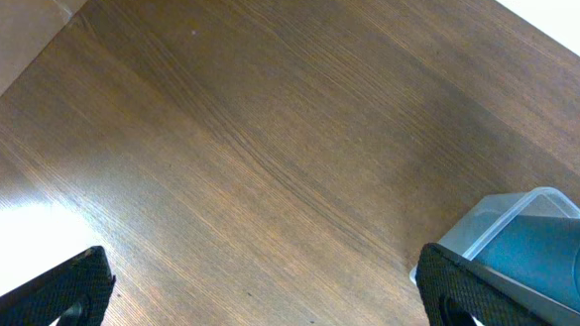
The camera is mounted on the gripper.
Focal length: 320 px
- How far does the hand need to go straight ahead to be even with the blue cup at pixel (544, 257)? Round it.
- 15cm or so.
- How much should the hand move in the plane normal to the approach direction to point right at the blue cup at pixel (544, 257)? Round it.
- You'd move 25cm to the right and 14cm down.
